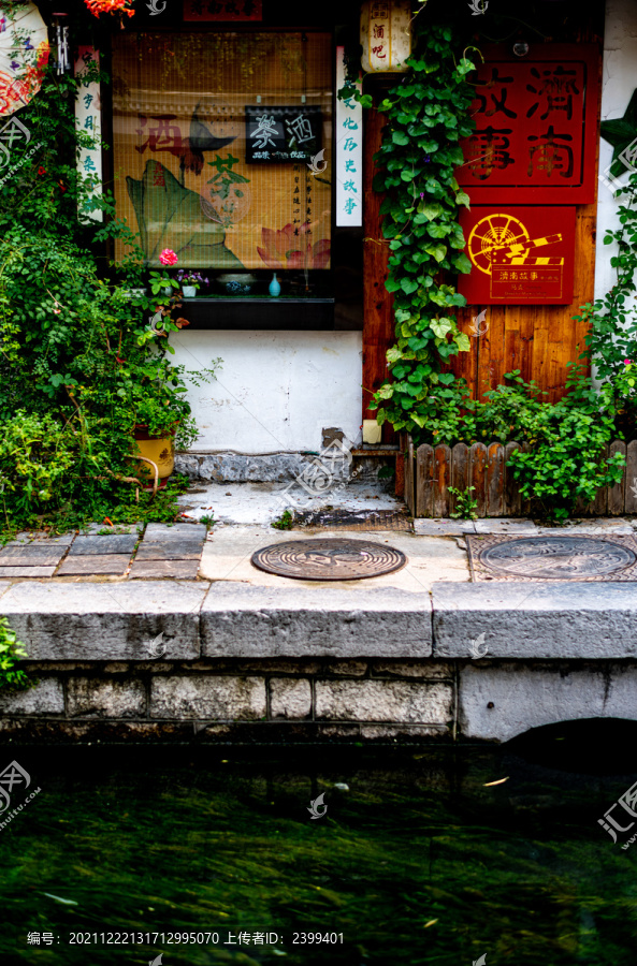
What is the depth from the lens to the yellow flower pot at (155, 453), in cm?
689.5
